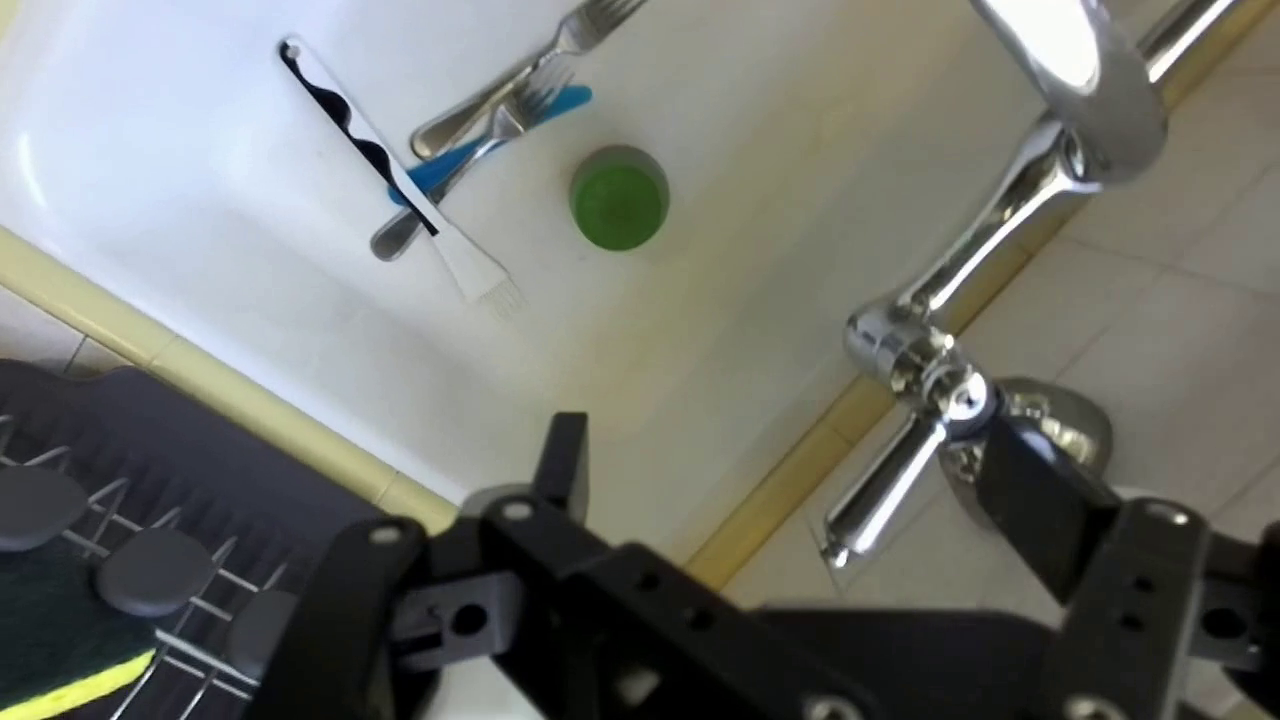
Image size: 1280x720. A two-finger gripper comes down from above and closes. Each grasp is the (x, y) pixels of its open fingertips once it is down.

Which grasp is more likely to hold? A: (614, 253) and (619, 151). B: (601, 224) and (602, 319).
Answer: A

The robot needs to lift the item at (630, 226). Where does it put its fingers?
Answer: [[559, 203], [674, 202]]

